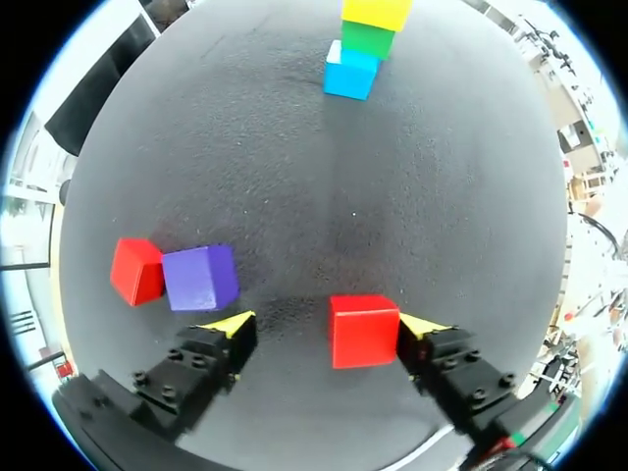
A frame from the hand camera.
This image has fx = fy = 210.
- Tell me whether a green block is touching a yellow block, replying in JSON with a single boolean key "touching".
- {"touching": true}
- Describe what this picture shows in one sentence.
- A wide-angle view looks down past a black gripper with yellow-tipped fingers at colourful blocks on a dark grey table, with a cluttered room around it.
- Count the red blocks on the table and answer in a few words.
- Two red blocks
- Work out how far pixel (444,271) is from the camera's viewpoint. Reply in plain English.
- The camera is 11.8 cm from pixel (444,271).
